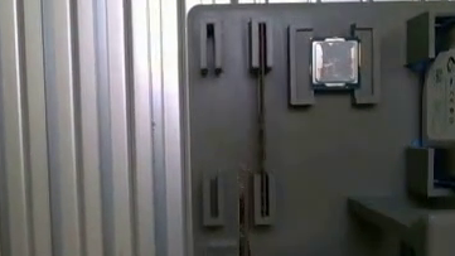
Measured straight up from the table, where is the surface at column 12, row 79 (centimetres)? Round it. 0 cm.
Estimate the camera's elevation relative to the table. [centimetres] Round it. 37 cm.
